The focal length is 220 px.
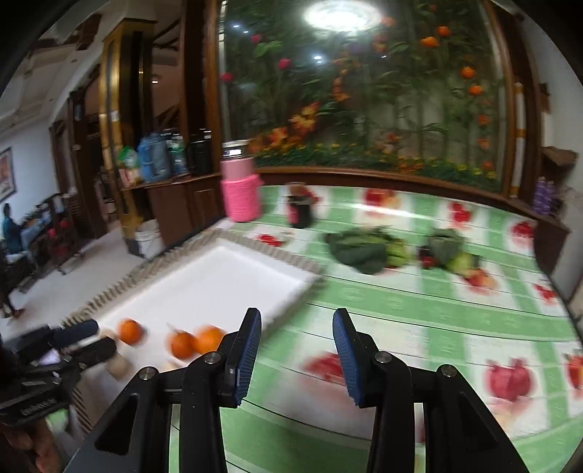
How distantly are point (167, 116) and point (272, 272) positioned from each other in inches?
75.82

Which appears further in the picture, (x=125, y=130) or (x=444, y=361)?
(x=125, y=130)

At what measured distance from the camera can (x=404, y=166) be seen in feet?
3.338

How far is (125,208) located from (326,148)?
1.883 metres

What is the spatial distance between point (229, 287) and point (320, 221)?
0.885 ft

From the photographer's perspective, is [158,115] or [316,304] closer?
[316,304]

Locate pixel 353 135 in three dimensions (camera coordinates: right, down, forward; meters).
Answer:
(0.327, -0.669, 1.060)

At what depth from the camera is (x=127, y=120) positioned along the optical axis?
4.155 feet

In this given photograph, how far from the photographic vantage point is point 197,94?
3.751ft

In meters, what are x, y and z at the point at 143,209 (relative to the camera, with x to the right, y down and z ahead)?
(-1.372, -0.453, 1.689)

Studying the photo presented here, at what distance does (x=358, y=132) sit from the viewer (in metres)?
1.044

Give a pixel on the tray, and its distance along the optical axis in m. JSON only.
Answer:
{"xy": [226, 280], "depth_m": 0.315}

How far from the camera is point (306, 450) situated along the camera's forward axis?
0.127 meters

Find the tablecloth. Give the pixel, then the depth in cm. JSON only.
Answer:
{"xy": [401, 309], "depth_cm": 25.0}

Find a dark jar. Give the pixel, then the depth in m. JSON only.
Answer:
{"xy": [300, 206], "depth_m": 0.436}

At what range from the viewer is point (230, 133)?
1236 mm

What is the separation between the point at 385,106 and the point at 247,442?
4.395ft

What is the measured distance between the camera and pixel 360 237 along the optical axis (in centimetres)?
33.5

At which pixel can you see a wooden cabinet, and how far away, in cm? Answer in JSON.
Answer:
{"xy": [175, 207], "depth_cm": 135.2}

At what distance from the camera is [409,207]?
17.45 inches

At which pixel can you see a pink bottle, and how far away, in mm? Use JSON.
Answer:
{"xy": [241, 193], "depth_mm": 465}

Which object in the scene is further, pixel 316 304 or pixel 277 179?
pixel 277 179
